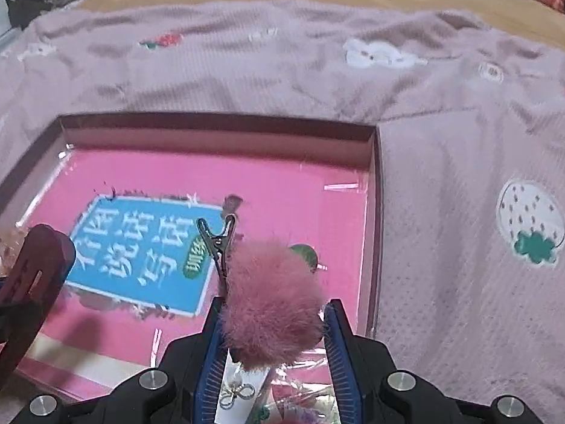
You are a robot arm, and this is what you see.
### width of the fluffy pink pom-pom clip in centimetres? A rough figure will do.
I'd put it at 3 centimetres.

